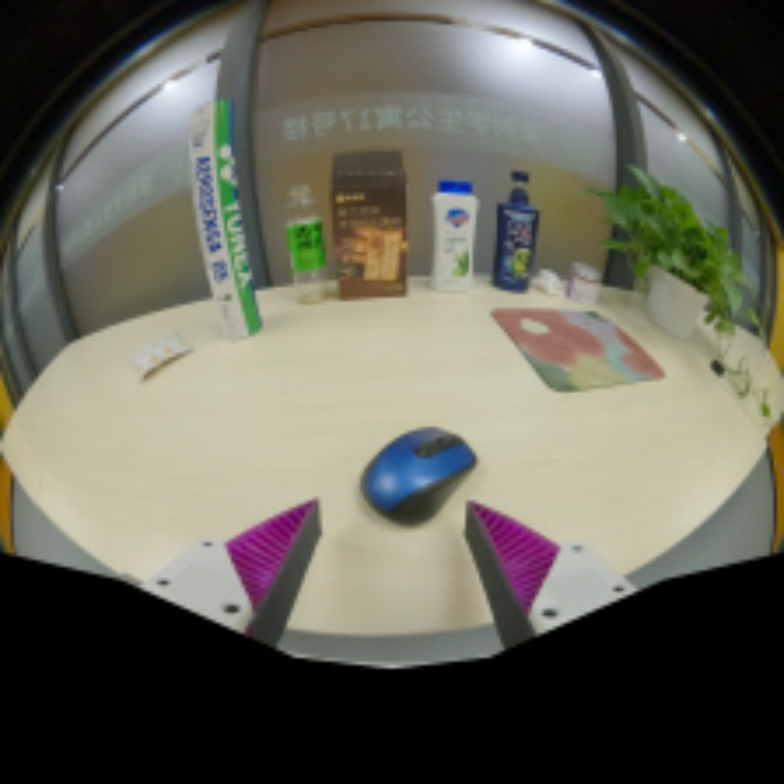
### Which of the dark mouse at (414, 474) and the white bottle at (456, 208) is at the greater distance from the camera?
The white bottle

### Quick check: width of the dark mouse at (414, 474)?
5.4 centimeters

